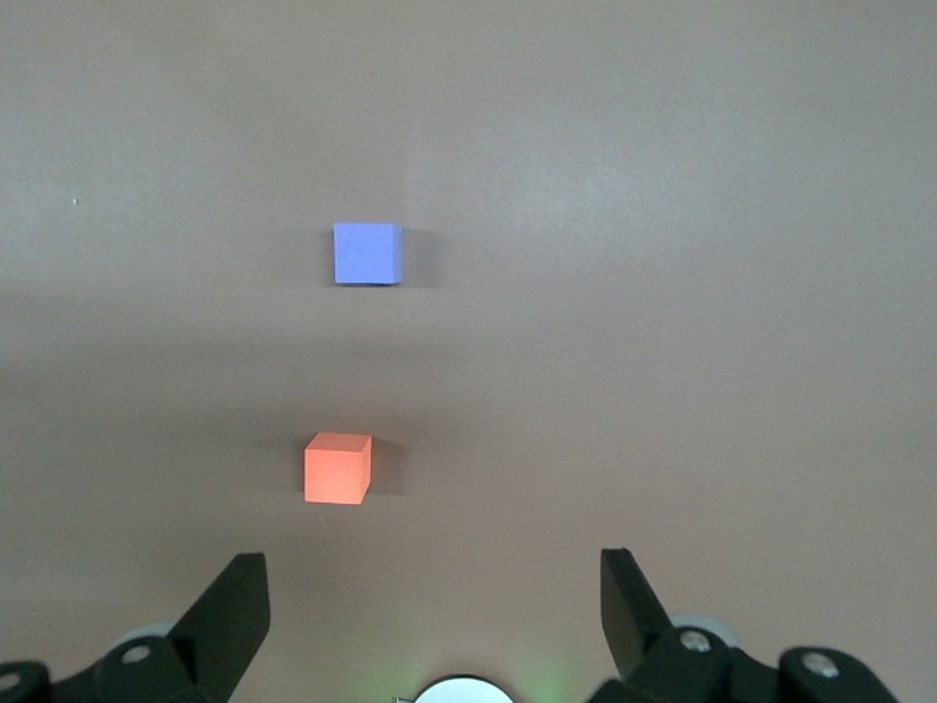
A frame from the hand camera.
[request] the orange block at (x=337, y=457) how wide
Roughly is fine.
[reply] about 7 cm
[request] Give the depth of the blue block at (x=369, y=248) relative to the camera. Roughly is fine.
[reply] about 57 cm
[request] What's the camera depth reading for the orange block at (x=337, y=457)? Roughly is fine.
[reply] about 61 cm
